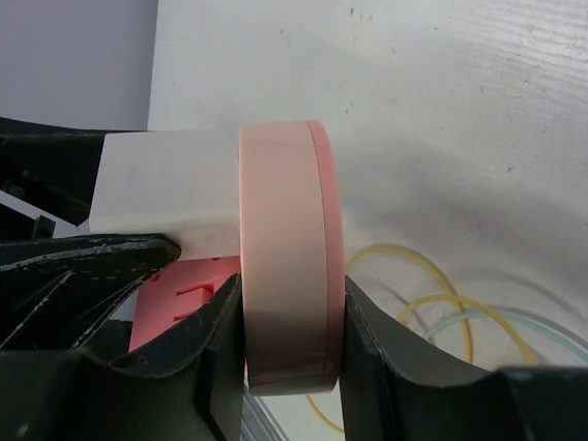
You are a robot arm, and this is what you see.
[request] Check if pixel [110, 248] is closer to camera than pixel [93, 60].
1. No
2. Yes
[reply] 2.
[request] Find the distance between pixel [205, 194] and the camera.
1. 155 mm
2. 77 mm
[reply] 1.
[request] Determine the distance from pixel [93, 60] to pixel [288, 78].
1. 508 mm
2. 244 mm
3. 169 mm
4. 352 mm
[reply] 4.
